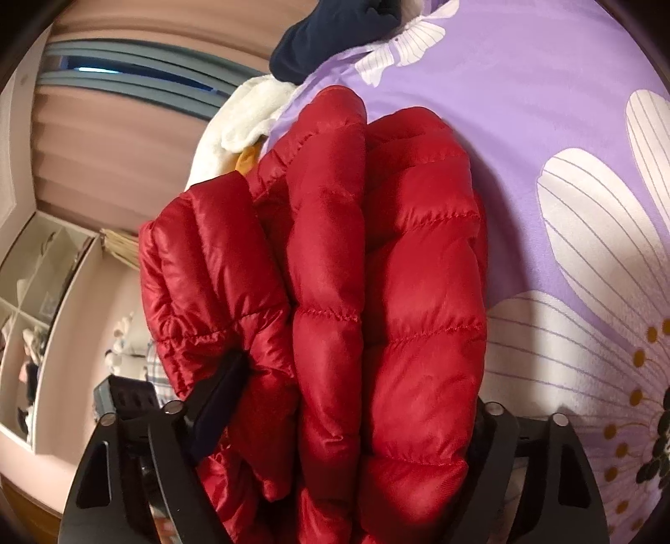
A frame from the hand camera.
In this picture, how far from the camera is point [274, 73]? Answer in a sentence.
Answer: The distance from the camera to point [274, 73] is 399 millimeters.
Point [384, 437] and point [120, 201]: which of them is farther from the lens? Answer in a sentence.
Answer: Between point [384, 437] and point [120, 201], the one lying at greater depth is point [120, 201].
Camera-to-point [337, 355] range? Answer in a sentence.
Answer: By my estimate, point [337, 355] is 73 millimeters from the camera.
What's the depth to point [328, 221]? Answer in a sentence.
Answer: In camera coordinates, point [328, 221] has a depth of 78 millimeters.
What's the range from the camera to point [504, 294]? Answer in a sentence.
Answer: The range from the camera to point [504, 294] is 92 millimeters.
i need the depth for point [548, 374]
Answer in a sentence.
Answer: Relative to the camera, point [548, 374] sits at a depth of 66 millimeters.
